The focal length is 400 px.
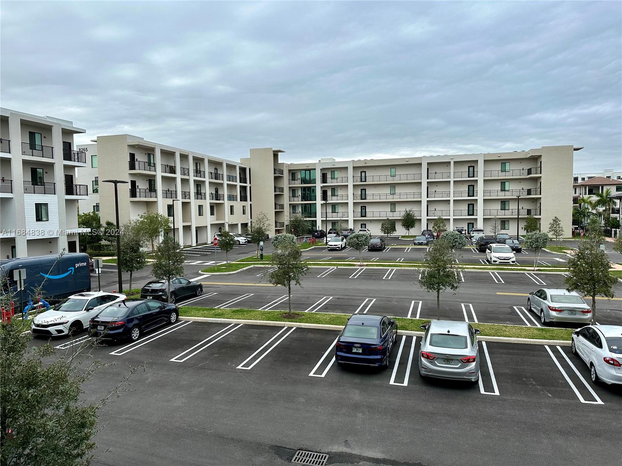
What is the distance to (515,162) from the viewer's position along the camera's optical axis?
61.9 metres

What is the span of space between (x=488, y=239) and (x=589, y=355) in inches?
1399

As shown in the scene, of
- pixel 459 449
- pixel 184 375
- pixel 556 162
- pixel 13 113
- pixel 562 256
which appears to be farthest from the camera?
pixel 556 162

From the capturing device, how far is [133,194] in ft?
154

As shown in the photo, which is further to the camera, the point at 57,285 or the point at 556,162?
the point at 556,162

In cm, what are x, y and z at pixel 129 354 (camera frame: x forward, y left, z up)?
(1353, 608, -406)

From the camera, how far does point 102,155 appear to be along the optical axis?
47469mm

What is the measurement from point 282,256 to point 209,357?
19.0 ft

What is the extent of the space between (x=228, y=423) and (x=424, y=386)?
5140 millimetres

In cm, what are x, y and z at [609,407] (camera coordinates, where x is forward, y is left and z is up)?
(938, -692, -405)

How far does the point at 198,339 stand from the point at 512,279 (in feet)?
73.4

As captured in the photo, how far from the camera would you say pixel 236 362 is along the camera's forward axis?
12617 mm

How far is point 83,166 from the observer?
120 feet

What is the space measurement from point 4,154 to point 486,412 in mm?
35475

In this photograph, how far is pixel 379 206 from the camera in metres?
68.4

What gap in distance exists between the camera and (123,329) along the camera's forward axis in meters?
14.5

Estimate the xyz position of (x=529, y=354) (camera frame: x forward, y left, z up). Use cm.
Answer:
(1288, -696, -387)

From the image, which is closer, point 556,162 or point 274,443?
point 274,443

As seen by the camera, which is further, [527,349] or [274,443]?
[527,349]

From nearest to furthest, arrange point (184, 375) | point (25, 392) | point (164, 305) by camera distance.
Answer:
point (25, 392), point (184, 375), point (164, 305)

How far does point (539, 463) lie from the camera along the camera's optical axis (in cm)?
727

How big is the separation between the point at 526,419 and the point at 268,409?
226 inches

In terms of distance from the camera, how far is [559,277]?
28422 mm
